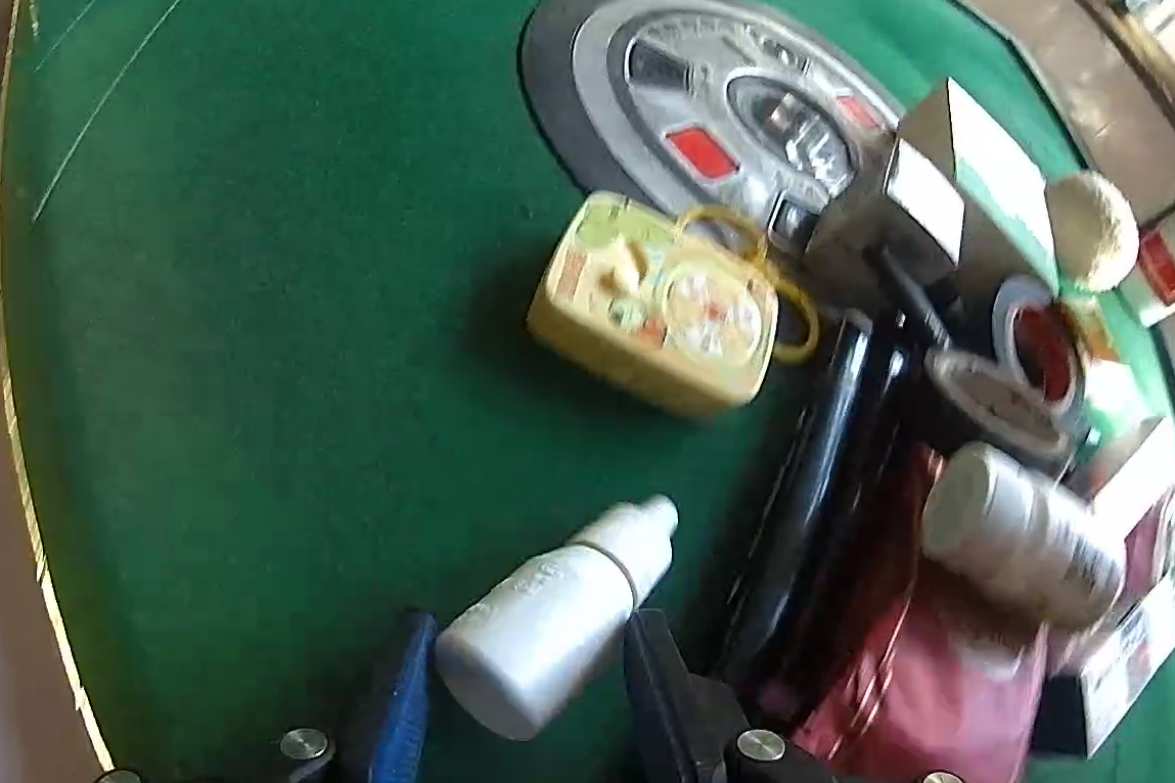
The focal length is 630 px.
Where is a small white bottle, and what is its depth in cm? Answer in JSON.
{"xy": [551, 625], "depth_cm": 10.0}
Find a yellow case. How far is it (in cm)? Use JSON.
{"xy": [653, 313], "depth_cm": 15.1}
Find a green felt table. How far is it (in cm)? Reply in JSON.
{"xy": [280, 323], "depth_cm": 14.9}
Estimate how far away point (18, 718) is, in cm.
10.3
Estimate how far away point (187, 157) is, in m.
0.156
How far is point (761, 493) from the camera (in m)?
0.166
